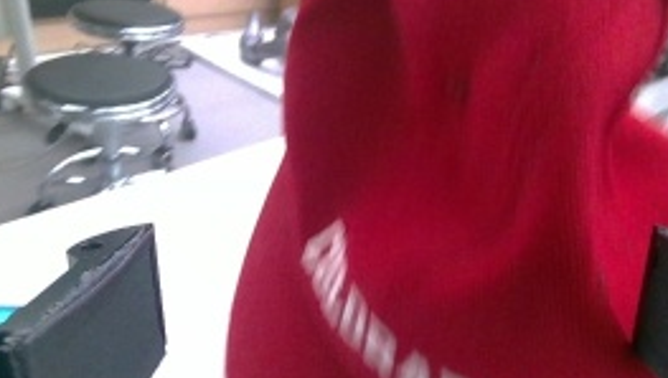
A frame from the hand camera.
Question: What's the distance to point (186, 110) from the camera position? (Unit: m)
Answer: 1.959 metres

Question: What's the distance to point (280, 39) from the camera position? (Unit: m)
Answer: 2.538 metres

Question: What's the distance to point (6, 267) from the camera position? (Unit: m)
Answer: 0.403 metres

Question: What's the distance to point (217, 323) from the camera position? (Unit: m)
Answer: 0.357 metres

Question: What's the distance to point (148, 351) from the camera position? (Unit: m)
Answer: 0.090 metres

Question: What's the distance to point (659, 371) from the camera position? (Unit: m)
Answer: 0.090 metres

